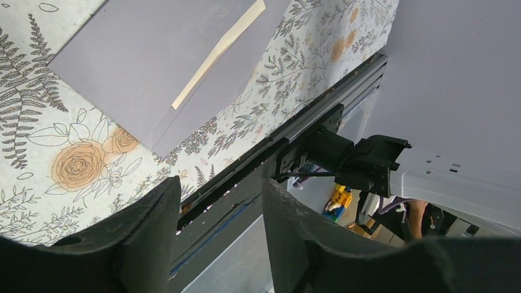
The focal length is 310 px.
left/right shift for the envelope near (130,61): 6 cm left
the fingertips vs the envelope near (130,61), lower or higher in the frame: lower
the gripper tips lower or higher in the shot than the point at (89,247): higher
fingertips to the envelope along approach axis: 10 cm
